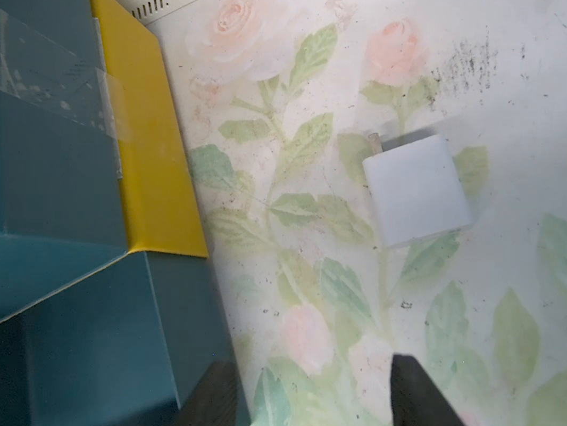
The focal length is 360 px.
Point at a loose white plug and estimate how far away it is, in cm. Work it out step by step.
Position in the image: (418, 189)
Opposite edges: (374, 203), (458, 178)
Apparent span = √((458 − 374)² + (203 − 178)²) = 88 px
True span ≈ 4.7 cm
Depth = focal length × true span / apparent span = 360 × 4.7 / 88 = 19.2 cm
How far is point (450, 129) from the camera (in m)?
0.232
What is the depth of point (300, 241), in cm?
24.7
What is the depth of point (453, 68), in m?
0.241
